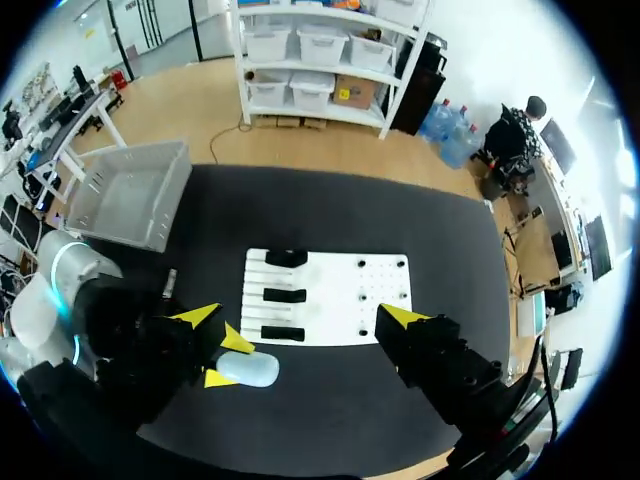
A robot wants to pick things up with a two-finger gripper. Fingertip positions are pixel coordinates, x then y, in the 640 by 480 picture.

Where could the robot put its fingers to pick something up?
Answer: [[282, 345], [283, 320]]

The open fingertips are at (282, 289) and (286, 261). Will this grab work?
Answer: No

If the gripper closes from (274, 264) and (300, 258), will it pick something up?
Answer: No

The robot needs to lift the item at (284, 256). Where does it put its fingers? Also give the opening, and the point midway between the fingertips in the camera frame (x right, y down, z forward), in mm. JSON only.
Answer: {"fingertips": [[285, 275], [286, 248]], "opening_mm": 47, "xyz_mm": [-36, 46, 348]}

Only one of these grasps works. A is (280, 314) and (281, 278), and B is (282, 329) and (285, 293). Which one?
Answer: A

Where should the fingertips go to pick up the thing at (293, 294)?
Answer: [[284, 309], [285, 284]]

